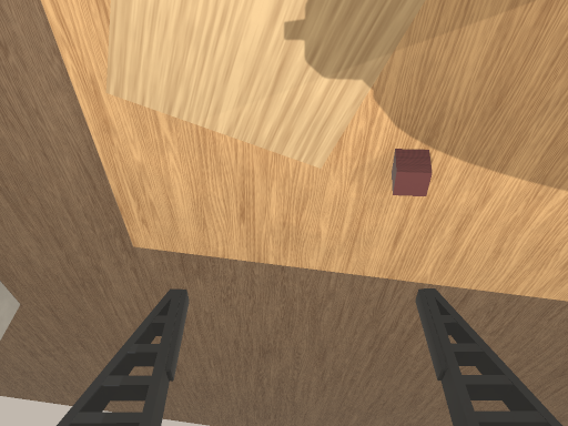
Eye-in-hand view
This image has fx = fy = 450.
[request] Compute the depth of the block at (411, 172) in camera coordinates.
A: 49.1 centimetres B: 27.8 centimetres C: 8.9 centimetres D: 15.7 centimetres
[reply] A
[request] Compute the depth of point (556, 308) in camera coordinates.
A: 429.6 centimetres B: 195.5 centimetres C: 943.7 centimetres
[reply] B
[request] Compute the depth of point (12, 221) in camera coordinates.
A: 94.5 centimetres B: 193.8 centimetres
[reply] B
